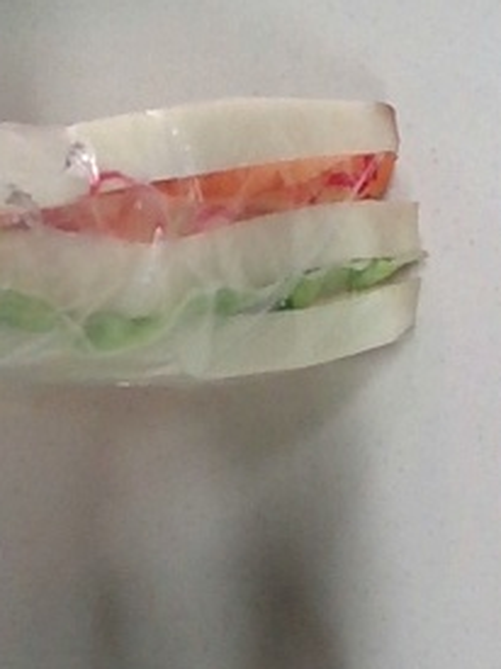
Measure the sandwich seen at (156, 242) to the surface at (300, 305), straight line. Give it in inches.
1.2
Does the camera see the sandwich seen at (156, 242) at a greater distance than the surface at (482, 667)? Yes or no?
no
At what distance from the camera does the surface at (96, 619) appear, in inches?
8.8
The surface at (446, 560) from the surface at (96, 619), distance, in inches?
3.3
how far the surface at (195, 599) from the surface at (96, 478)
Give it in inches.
1.4
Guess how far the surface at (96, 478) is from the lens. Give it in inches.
8.8
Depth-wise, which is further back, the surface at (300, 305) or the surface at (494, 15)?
surface at (494, 15)
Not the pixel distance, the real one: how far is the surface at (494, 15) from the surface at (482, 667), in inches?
5.6
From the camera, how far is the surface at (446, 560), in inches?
8.0
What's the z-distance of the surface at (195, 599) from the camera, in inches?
8.6
